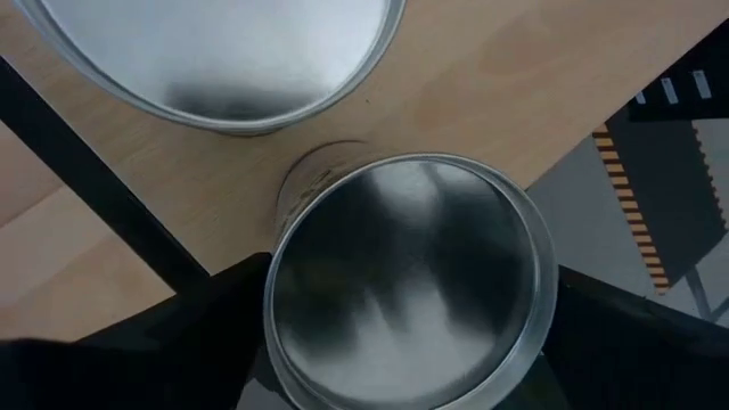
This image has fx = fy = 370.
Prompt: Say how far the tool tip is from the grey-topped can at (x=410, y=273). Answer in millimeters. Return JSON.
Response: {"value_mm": 11}

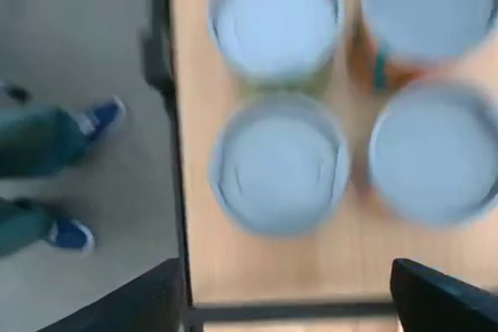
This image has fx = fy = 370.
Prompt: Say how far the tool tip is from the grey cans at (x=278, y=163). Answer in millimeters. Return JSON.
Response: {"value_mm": 78}

